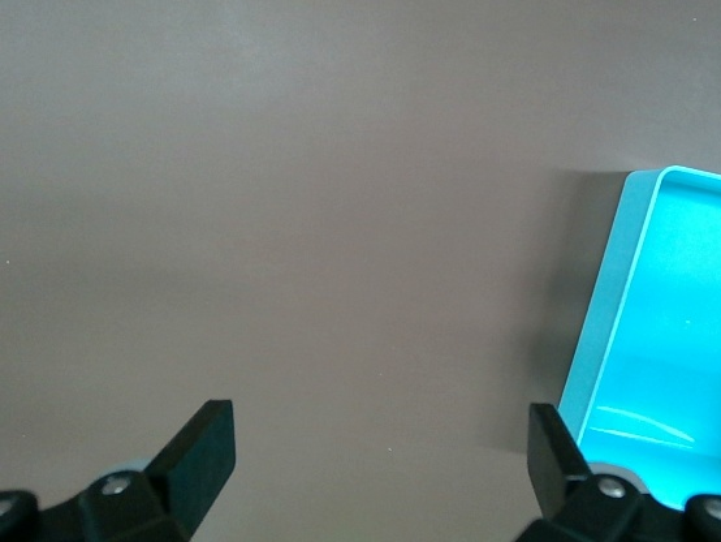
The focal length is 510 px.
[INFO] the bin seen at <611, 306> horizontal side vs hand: right
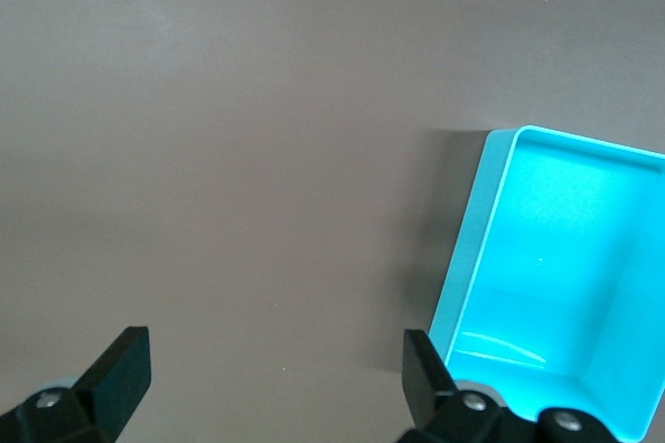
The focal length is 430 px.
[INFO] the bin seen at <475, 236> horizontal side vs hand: right
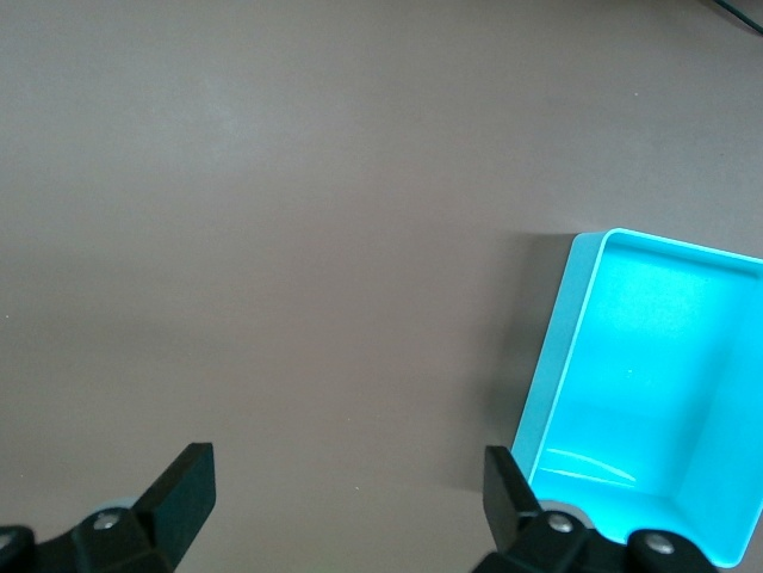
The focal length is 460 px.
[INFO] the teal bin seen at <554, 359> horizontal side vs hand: right
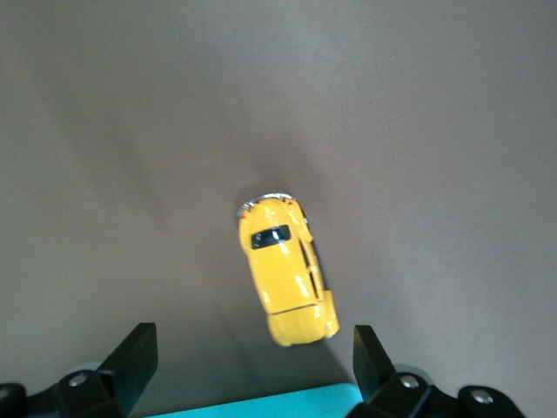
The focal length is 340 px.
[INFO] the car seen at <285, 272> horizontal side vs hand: right
